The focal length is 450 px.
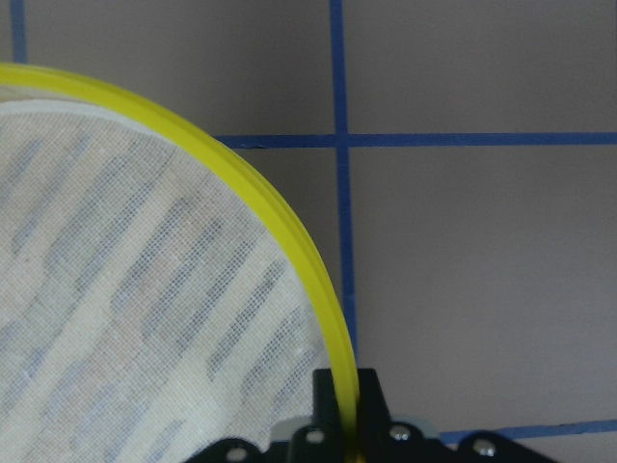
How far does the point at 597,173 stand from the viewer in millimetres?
363

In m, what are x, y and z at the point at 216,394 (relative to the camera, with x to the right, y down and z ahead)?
(-0.037, 0.064, 0.170)

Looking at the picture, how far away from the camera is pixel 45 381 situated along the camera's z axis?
169 mm

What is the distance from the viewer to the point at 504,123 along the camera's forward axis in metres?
0.355

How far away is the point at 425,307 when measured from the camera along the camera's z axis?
35.2cm

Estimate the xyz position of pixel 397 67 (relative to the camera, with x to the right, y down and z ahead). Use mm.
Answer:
(65, -126, 347)

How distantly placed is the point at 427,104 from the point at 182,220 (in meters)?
0.248

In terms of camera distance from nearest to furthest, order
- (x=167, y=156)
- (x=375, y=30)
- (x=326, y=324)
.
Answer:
(x=326, y=324) < (x=167, y=156) < (x=375, y=30)

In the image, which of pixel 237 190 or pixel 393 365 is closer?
pixel 237 190

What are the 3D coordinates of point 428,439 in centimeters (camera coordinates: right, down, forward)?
(2.9, 5.3, 11.2)

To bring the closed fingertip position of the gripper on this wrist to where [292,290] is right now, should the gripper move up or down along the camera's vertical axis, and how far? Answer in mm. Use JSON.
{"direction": "up", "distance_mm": 37}

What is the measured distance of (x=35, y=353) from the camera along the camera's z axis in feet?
0.549

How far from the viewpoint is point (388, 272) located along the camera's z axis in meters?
0.349

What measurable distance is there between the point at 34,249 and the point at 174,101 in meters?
0.197

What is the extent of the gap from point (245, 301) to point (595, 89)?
0.350 metres

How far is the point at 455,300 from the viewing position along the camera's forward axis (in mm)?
354

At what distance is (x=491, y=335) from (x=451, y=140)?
0.159 meters

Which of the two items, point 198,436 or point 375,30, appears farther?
point 375,30

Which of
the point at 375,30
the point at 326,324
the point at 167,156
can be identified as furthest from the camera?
the point at 375,30

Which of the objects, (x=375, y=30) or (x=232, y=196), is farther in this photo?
(x=375, y=30)

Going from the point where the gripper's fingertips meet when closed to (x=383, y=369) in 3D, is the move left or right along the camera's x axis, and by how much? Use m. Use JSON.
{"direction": "right", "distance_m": 0.043}

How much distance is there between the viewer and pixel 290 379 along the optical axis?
16.5 cm

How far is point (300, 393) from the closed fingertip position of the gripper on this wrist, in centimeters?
1.7

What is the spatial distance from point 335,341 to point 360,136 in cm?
23.7

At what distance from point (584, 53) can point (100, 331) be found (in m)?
0.400

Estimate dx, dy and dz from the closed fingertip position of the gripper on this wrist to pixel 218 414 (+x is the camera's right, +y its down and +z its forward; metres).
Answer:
(-0.048, 0.011, 0.011)

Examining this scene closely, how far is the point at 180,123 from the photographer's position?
135 mm
